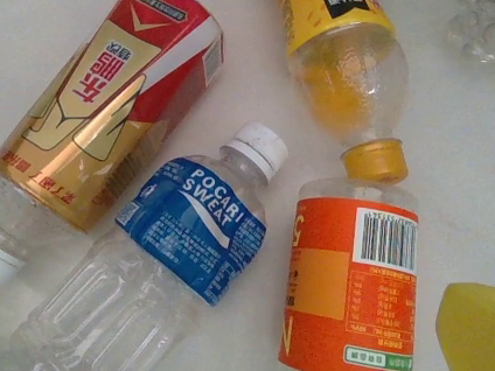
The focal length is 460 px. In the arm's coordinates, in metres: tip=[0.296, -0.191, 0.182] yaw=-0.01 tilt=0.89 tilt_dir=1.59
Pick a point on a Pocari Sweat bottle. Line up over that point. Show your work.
Pocari Sweat bottle: pixel (192, 230)
Where the gripper would land: (221, 336)
Error right in the picture ≈ -0.011 m
Error up in the picture ≈ 0.042 m
Picture right, in the arm's axes = (cos(yaw), sin(yaw)) = (cos(-0.01), sin(-0.01)) = (1.000, -0.010)
Picture up, in the arm's axes = (-sin(yaw), cos(yaw)) = (0.010, 1.000)
Move = error right * picture right + error up * picture up = -0.011 * (1.000, -0.010) + 0.042 * (0.010, 1.000) = (-0.011, 0.042) m
Goal = tip + move = (0.296, -0.191) + (-0.011, 0.042) = (0.285, -0.149) m
Distance to move = sqrt((-0.011)^2 + 0.042^2) = 0.043 m
Lined up to begin with (within 0.02 m)? 0.043 >= 0.02, so no
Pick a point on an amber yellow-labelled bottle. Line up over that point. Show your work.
Amber yellow-labelled bottle: pixel (344, 55)
Where the gripper would land: (221, 336)
Error right in the picture ≈ 0.070 m
Error up in the picture ≈ 0.133 m
Picture right, in the arm's axes = (cos(yaw), sin(yaw)) = (cos(-0.01), sin(-0.01)) = (1.000, -0.010)
Picture up, in the arm's axes = (-sin(yaw), cos(yaw)) = (0.010, 1.000)
Move = error right * picture right + error up * picture up = 0.070 * (1.000, -0.010) + 0.133 * (0.010, 1.000) = (0.071, 0.132) m
Goal = tip + move = (0.296, -0.191) + (0.071, 0.132) = (0.367, -0.059) m
Distance to move = sqrt(0.071^2 + 0.132^2) = 0.150 m
Lined up to begin with (within 0.02 m)? 0.150 >= 0.02, so no
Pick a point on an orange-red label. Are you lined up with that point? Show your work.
Orange-red label: pixel (349, 313)
Where the gripper would land: (221, 336)
Error right in the picture ≈ 0.055 m
Error up in the picture ≈ 0.006 m
Picture right, in the arm's axes = (cos(yaw), sin(yaw)) = (cos(-0.01), sin(-0.01)) = (1.000, -0.010)
Picture up, in the arm's axes = (-sin(yaw), cos(yaw)) = (0.010, 1.000)
Move = error right * picture right + error up * picture up = 0.055 * (1.000, -0.010) + 0.006 * (0.010, 1.000) = (0.055, 0.005) m
Goal = tip + move = (0.296, -0.191) + (0.055, 0.005) = (0.351, -0.186) m
Distance to move = sqrt(0.055^2 + 0.005^2) = 0.055 m
Lined up (within 0.02 m)? 0.055 >= 0.02, so no
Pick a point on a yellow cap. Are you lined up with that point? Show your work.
Yellow cap: pixel (378, 160)
Where the gripper would land: (221, 336)
Error right in the picture ≈ 0.083 m
Error up in the picture ≈ 0.080 m
Picture right, in the arm's axes = (cos(yaw), sin(yaw)) = (cos(-0.01), sin(-0.01)) = (1.000, -0.010)
Picture up, in the arm's axes = (-sin(yaw), cos(yaw)) = (0.010, 1.000)
Move = error right * picture right + error up * picture up = 0.083 * (1.000, -0.010) + 0.080 * (0.010, 1.000) = (0.084, 0.079) m
Goal = tip + move = (0.296, -0.191) + (0.084, 0.079) = (0.380, -0.112) m
Distance to move = sqrt(0.084^2 + 0.079^2) = 0.115 m
Lined up (within 0.02 m)? 0.115 >= 0.02, so no
